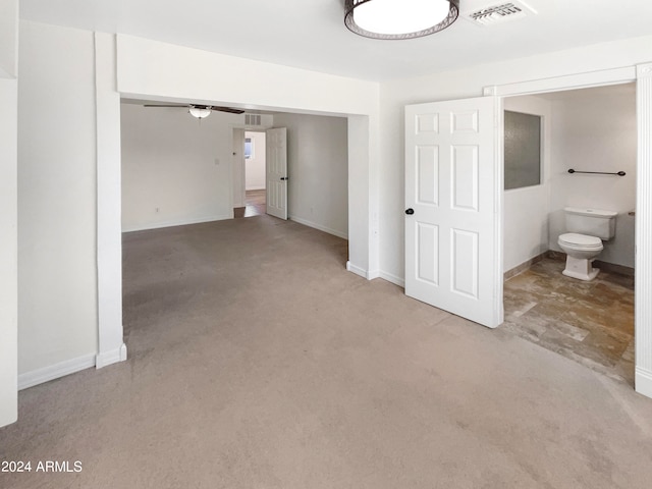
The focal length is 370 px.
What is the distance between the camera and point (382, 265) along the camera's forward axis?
14.1 feet

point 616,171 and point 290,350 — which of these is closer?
point 290,350

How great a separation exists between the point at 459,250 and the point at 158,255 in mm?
4113

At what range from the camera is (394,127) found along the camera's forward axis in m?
3.88

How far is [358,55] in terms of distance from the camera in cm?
285

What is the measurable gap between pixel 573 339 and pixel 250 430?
251 cm

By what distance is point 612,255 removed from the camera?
172 inches

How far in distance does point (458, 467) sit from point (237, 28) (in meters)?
2.66

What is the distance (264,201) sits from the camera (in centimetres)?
1069

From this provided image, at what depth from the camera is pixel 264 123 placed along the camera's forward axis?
8.34 metres

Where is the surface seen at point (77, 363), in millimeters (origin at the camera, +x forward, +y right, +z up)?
(2471, -1658, -793)

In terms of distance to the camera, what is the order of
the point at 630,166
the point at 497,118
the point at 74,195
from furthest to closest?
the point at 630,166 > the point at 497,118 > the point at 74,195

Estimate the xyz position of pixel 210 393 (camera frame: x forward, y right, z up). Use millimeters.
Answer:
(2238, -700, -904)

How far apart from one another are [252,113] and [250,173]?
534 centimetres

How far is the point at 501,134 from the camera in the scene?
2930 mm

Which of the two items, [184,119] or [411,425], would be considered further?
[184,119]

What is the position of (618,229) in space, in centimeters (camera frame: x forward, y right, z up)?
(426, 338, 17)

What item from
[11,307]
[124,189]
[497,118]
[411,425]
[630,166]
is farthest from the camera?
[124,189]

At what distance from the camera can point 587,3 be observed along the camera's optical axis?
6.07 ft

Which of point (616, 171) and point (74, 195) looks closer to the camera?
point (74, 195)

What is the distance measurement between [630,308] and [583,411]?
76.0 inches

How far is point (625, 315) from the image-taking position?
10.6ft

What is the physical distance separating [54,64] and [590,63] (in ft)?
11.1
